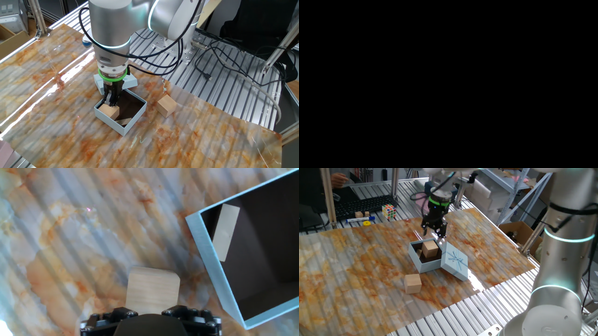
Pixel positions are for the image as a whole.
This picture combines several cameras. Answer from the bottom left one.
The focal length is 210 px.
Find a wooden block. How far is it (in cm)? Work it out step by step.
Pixel: (153, 290)
Edges: (127, 288), (177, 295)
Apparent size = √((177 − 127)² + (295 − 288)²) = 50 px
Real size ≈ 5.9 cm
Distance from the camera = focal length × real size / apparent size = 210 × 5.9 / 50 = 24.8 cm
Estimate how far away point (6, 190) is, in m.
0.284
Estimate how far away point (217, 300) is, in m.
0.308
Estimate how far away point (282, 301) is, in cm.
26.4
